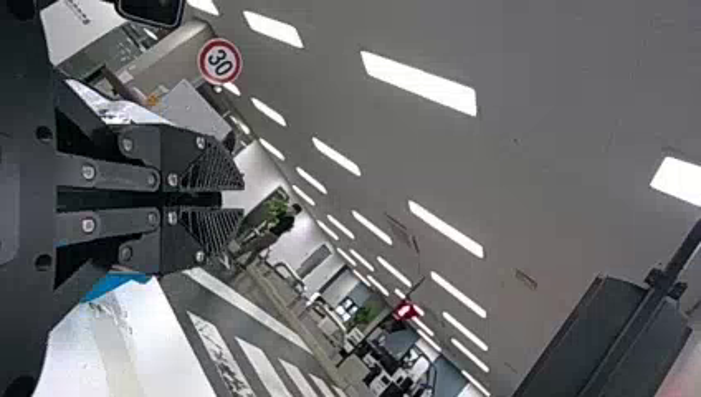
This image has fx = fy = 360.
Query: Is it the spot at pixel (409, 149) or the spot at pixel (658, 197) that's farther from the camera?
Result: The spot at pixel (409, 149).
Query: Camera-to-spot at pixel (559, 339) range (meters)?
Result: Roughly 1.46 m.
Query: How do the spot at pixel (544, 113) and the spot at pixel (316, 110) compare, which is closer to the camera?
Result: The spot at pixel (544, 113).
